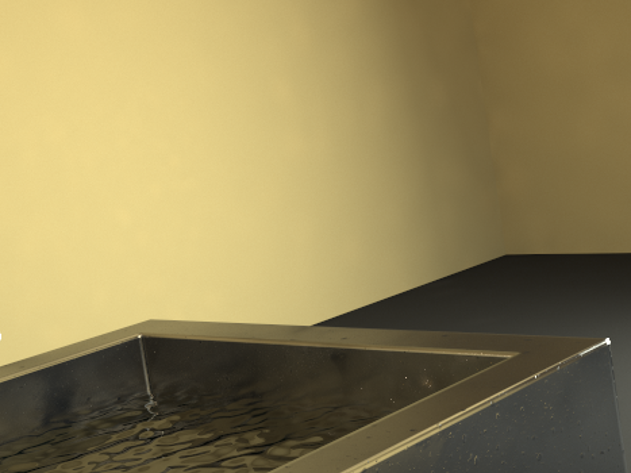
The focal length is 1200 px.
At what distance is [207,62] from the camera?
5.48 m

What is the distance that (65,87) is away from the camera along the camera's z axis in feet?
16.3

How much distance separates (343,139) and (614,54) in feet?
4.97

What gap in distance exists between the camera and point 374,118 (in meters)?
6.25

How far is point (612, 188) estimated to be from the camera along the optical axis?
21.0ft

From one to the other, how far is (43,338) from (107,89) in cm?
106

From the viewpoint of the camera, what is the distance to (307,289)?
19.3 ft

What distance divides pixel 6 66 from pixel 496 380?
365cm

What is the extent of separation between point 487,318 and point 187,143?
5.11 feet

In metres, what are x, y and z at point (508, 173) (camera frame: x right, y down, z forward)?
(1.12, -0.36, 6.87)

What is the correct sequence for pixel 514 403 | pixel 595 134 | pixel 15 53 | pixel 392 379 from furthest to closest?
pixel 595 134, pixel 15 53, pixel 392 379, pixel 514 403

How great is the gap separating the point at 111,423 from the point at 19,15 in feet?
10.1

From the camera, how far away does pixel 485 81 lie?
6852 millimetres

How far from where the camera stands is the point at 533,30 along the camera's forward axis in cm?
655

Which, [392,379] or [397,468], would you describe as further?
[392,379]

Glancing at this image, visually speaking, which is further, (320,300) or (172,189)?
(320,300)

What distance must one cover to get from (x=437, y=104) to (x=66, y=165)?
93.7 inches

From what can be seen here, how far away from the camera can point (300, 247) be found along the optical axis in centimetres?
586

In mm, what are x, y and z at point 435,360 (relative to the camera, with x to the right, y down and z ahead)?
(179, 183, 1780)

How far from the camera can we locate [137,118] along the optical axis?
5.21 m

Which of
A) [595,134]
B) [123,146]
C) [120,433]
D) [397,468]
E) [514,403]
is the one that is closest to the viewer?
[397,468]

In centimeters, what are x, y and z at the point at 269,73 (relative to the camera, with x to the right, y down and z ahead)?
(-22, -78, 574)

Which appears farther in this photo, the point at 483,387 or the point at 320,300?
the point at 320,300
